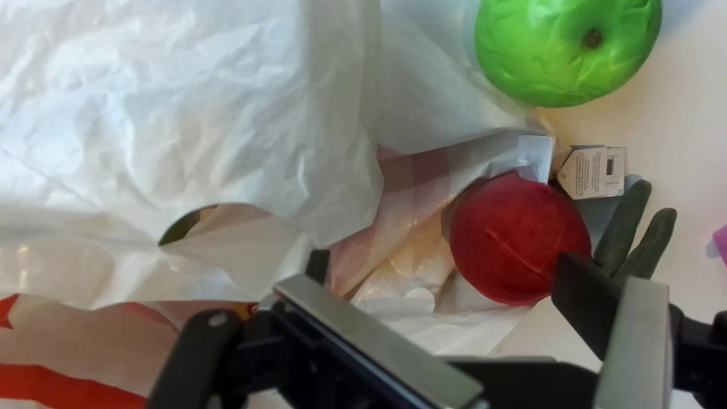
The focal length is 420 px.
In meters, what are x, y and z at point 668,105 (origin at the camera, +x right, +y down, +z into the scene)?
(0.194, -0.065, 0.267)

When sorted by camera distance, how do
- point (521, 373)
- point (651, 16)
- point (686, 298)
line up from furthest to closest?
point (686, 298) > point (651, 16) > point (521, 373)

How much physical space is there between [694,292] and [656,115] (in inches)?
7.19

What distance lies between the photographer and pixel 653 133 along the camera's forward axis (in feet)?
0.910

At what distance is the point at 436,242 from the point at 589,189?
0.112 m

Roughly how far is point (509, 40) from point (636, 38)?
1.87 inches

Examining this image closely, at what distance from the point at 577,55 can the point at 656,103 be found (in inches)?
5.52

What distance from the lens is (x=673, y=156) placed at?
0.286 m

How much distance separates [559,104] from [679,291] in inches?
10.76

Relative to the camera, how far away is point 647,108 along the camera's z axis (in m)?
0.269

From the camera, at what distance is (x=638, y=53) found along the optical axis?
0.548 ft

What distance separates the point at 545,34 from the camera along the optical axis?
167 mm

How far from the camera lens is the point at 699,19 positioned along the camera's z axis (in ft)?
0.783

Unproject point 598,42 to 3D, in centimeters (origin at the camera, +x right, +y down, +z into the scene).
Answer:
(9.3, -6.6, 16.6)

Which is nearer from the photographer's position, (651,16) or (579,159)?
(651,16)

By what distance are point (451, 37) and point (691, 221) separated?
0.785 feet

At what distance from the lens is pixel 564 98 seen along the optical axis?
183 millimetres

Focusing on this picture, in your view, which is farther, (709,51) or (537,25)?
(709,51)

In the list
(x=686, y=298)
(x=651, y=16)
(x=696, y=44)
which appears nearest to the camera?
(x=651, y=16)

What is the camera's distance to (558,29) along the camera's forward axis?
6.49 inches

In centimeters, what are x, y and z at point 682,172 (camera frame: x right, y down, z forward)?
(22.3, -2.4, 29.3)

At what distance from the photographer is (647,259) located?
0.855 ft

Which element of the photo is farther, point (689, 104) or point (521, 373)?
point (689, 104)
